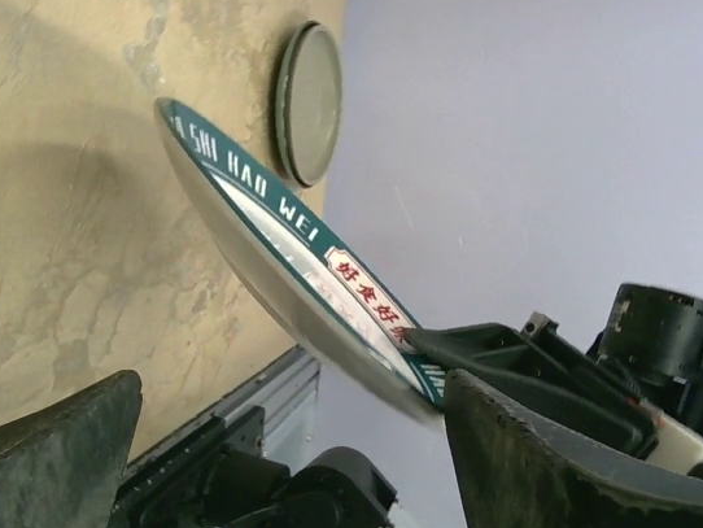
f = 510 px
How far away is the grey plate @ <308, 95> from the hand's fingertips?
1: 0.390 m 2: 0.768 m 3: 0.198 m
1
